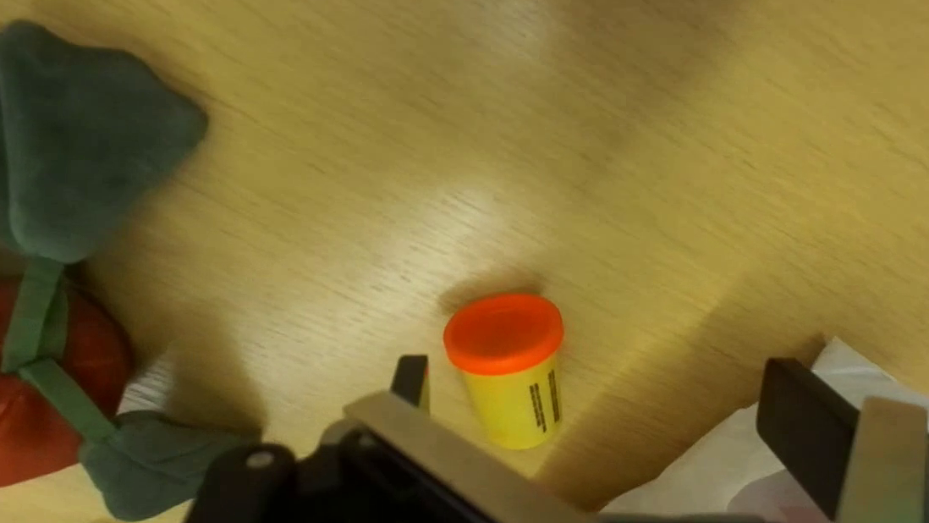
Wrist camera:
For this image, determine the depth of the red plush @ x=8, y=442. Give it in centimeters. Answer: About 21.2 cm.
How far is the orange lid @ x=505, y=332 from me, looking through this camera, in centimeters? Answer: 25.9 cm.
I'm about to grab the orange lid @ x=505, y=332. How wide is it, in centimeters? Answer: About 4.9 cm.
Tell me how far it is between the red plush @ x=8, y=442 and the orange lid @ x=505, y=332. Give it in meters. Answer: Approximately 0.181 m.
